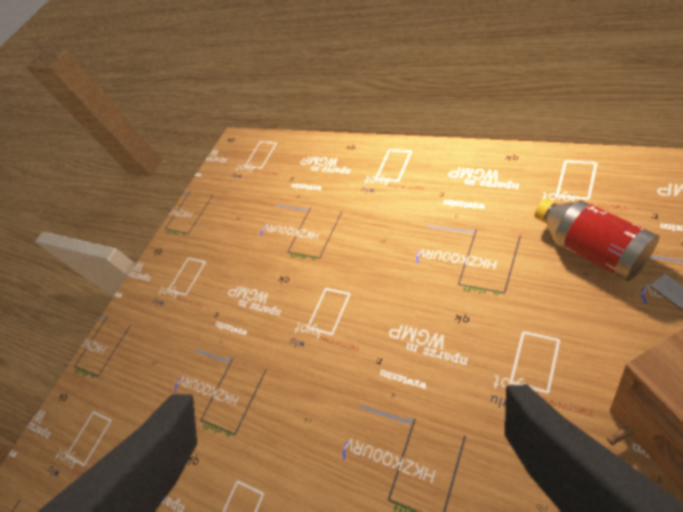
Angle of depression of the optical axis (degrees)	51 degrees
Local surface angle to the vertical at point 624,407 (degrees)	0 degrees
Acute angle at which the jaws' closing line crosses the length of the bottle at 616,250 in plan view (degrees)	49 degrees
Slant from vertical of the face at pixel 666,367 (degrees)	90 degrees
